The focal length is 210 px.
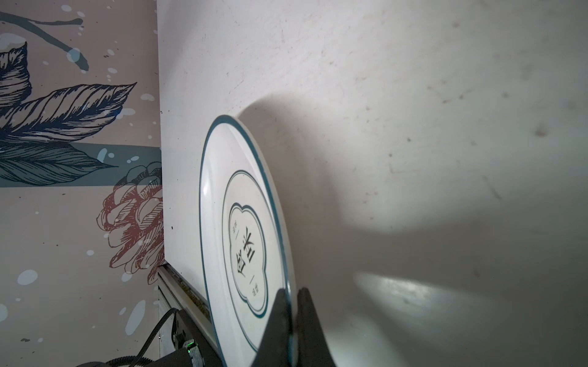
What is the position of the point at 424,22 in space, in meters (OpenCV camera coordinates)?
(0.046, -0.052, 0.072)

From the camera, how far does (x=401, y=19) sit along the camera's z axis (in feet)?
0.25

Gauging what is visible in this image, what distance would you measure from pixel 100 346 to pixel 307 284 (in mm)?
567

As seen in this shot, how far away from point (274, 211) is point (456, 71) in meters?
0.08

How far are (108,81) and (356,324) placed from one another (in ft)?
2.05

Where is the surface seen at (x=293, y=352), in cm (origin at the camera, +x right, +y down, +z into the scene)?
(0.0, 5.7, 7.2)

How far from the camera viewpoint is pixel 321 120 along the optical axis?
107 mm

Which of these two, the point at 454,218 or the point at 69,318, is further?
the point at 69,318

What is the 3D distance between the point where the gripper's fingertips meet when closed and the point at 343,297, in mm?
28

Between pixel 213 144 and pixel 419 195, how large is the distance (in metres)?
0.15

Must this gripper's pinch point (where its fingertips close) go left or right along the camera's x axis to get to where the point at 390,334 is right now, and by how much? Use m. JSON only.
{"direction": "right", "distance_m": 0.042}

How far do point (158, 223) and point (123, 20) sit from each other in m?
0.45

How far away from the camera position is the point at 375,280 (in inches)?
3.56

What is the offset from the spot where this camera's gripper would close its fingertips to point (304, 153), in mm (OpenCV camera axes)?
(8, -64, 23)

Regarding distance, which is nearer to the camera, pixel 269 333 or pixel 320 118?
pixel 269 333

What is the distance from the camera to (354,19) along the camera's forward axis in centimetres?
9.1

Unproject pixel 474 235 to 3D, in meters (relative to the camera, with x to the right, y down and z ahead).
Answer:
(0.058, 0.016, 0.065)

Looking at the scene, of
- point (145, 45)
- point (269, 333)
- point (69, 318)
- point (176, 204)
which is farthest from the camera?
point (145, 45)

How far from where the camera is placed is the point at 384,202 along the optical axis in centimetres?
8.5

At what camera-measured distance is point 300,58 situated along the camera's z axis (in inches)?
4.66

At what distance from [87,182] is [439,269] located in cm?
59.1

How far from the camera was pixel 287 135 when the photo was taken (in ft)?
0.42

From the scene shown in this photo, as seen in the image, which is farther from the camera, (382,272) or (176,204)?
(176,204)

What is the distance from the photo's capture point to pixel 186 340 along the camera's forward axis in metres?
0.29

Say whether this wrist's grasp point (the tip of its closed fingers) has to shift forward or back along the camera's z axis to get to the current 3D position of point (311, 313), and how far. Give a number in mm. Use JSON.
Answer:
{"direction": "back", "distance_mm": 18}

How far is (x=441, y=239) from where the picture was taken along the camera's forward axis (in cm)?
7.2

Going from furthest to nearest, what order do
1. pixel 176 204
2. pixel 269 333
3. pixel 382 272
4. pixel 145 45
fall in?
pixel 145 45 > pixel 176 204 > pixel 382 272 > pixel 269 333
